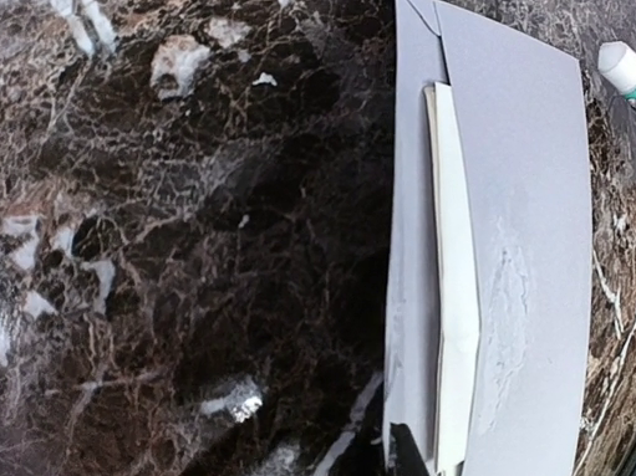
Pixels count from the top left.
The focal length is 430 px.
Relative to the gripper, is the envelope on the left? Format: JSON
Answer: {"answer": false}
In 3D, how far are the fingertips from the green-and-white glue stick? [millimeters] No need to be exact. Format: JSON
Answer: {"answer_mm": 191}
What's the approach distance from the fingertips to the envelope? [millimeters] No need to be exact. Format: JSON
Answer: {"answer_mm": 101}
